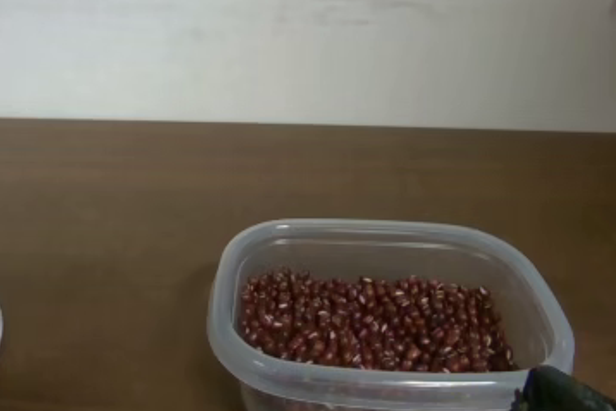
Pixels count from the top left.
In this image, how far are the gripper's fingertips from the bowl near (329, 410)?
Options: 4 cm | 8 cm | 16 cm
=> 16 cm
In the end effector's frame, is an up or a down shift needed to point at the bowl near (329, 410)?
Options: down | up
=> down
